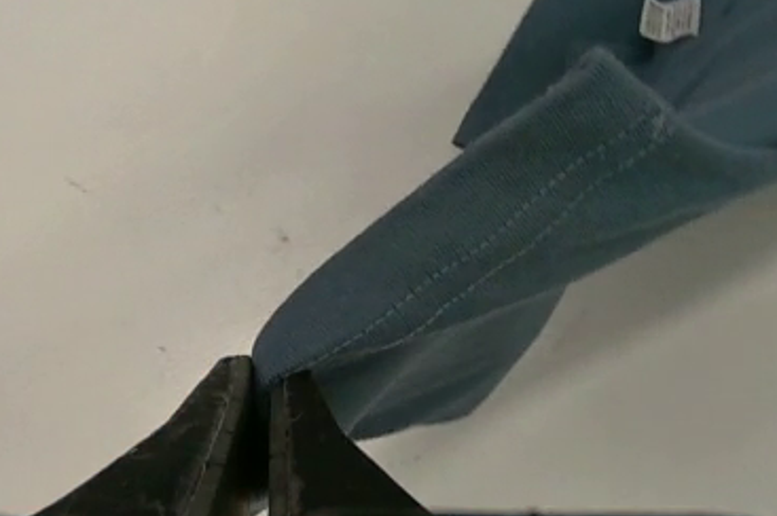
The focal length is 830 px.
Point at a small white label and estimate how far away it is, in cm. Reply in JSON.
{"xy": [667, 20], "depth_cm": 45.6}
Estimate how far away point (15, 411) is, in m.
0.49
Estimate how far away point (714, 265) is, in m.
0.45
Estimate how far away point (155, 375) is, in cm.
48.2
